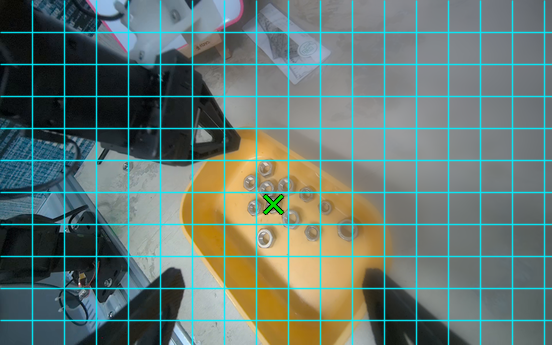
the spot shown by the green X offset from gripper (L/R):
left: 0.001 metres
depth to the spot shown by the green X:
0.292 metres
